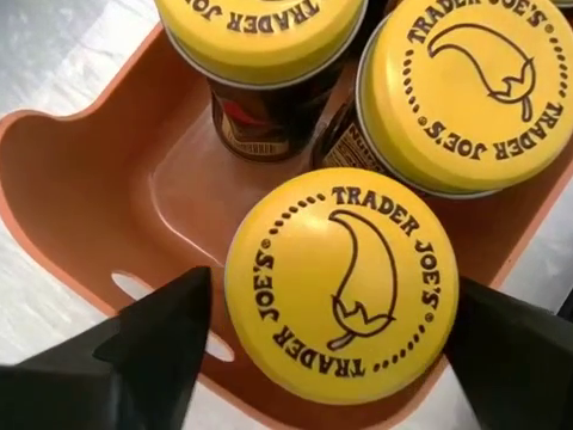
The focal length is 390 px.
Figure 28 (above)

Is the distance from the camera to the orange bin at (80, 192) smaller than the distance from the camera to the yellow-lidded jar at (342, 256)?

no

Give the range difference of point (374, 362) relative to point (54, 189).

roughly -0.049 m

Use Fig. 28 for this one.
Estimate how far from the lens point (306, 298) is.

roughly 0.079 m

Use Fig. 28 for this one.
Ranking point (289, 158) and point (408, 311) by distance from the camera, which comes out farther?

point (289, 158)

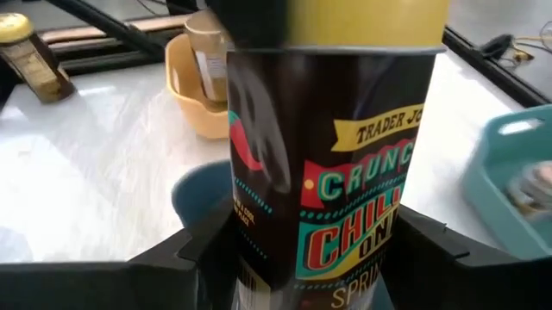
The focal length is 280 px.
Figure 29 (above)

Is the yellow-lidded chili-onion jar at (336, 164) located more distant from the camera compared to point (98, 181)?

no

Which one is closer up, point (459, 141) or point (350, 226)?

point (350, 226)

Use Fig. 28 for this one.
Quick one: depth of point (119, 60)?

roughly 0.194 m

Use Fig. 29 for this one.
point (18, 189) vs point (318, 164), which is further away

point (18, 189)

